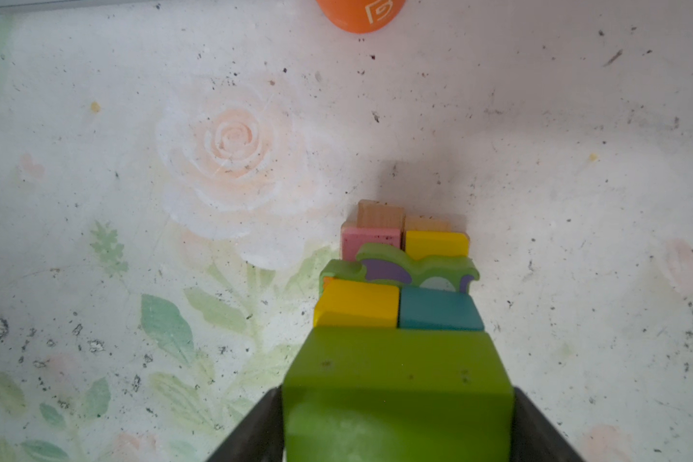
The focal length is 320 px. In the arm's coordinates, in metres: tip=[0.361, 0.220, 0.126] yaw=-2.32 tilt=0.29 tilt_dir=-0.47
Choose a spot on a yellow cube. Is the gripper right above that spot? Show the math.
Yellow cube: pixel (357, 308)
Where the gripper would land: (389, 406)
Error right in the image ≈ -0.014 m
Error up in the image ≈ 0.016 m
Image right, in the arm's axes = (cos(yaw), sin(yaw)) = (cos(-2.32), sin(-2.32)) = (-0.681, -0.732)
Image up, in the arm's axes = (-sin(yaw), cos(yaw)) = (0.732, -0.681)
Move = error right × image right + error up × image up = -0.014 × (-0.681, -0.732) + 0.016 × (0.732, -0.681) = (0.021, -0.001) m
Goal = tip + move = (0.361, 0.220) + (0.021, -0.001) = (0.382, 0.219) m
Distance to move = √(0.021² + (-0.001)²) = 0.021 m
Lined up (within 0.02 m)? 0.021 ≥ 0.02, so no
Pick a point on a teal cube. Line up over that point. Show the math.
Teal cube: pixel (440, 310)
Where the gripper would land: (389, 406)
Error right in the image ≈ 0.017 m
Error up in the image ≈ 0.013 m
Image right, in the arm's axes = (cos(yaw), sin(yaw)) = (cos(-2.32), sin(-2.32)) = (-0.681, -0.732)
Image up, in the arm's axes = (-sin(yaw), cos(yaw)) = (0.732, -0.681)
Move = error right × image right + error up × image up = 0.017 × (-0.681, -0.732) + 0.013 × (0.732, -0.681) = (-0.002, -0.021) m
Goal = tip + move = (0.361, 0.220) + (-0.002, -0.021) = (0.359, 0.199) m
Distance to move = √((-0.002)² + (-0.021)²) = 0.021 m
Lined up to begin with (within 0.02 m)? 0.021 ≥ 0.02, so no
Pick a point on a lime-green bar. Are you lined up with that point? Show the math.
Lime-green bar: pixel (397, 396)
Where the gripper would land: (389, 406)
Error right in the image ≈ 0.002 m
Error up in the image ≈ 0.009 m
Image right, in the arm's axes = (cos(yaw), sin(yaw)) = (cos(-2.32), sin(-2.32)) = (-0.681, -0.732)
Image up, in the arm's axes = (-sin(yaw), cos(yaw)) = (0.732, -0.681)
Move = error right × image right + error up × image up = 0.002 × (-0.681, -0.732) + 0.009 × (0.732, -0.681) = (0.005, -0.008) m
Goal = tip + move = (0.361, 0.220) + (0.005, -0.008) = (0.366, 0.212) m
Distance to move = √(0.005² + (-0.008)²) = 0.009 m
Lined up (within 0.02 m)? 0.009 < 0.02, so yes
